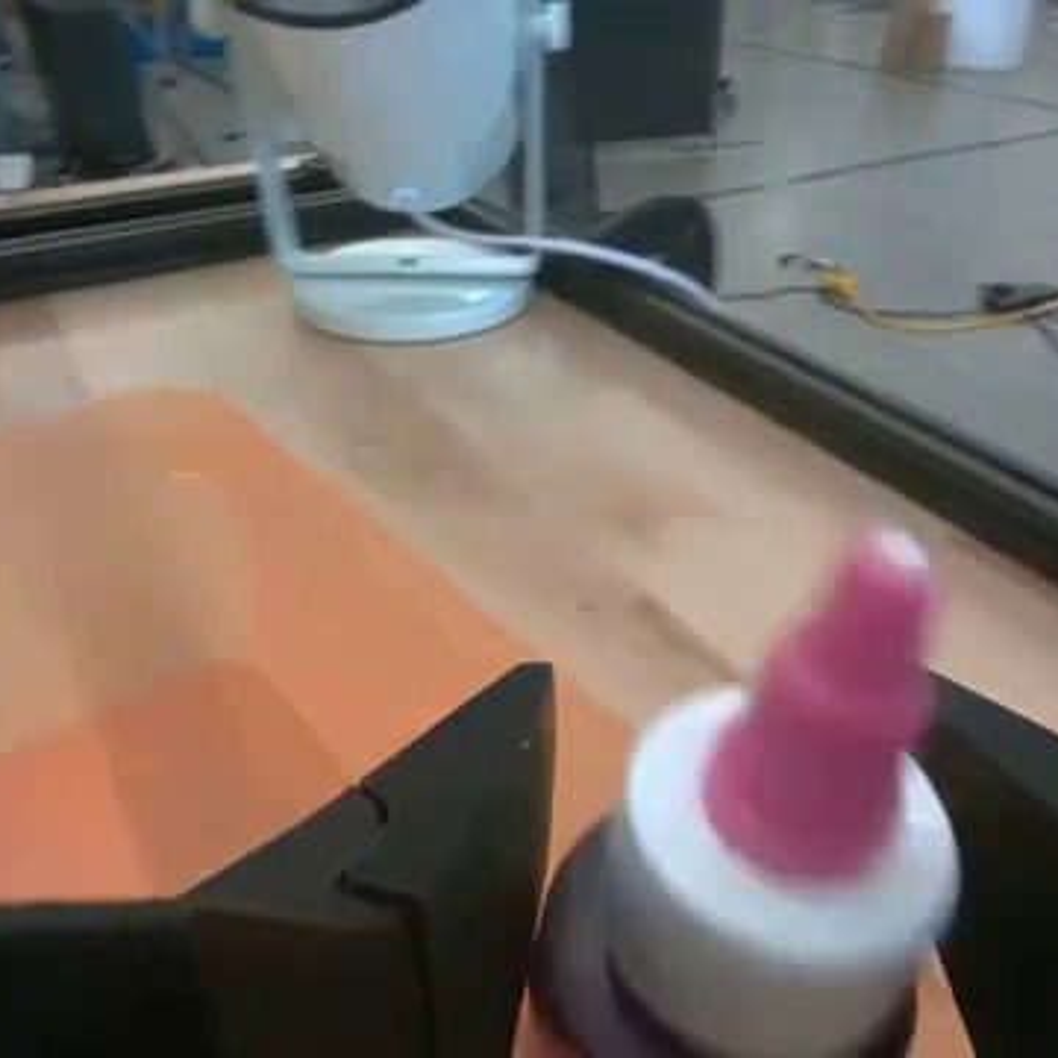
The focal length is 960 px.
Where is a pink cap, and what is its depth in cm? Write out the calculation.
Pixel: (803, 792)
Opposite edges: (764, 665), (914, 740)
Apparent span = √((914 − 764)² + (740 − 665)²) = 168 px
Physical span ≈ 1.2 cm
Distance = focal length × physical span ÷ apparent span = 960 × 1.2 ÷ 168 = 6.9 cm
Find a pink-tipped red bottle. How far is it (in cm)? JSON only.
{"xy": [771, 900], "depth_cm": 7.2}
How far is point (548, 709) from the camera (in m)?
0.099
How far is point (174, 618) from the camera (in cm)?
24.2
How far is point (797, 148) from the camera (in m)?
3.836
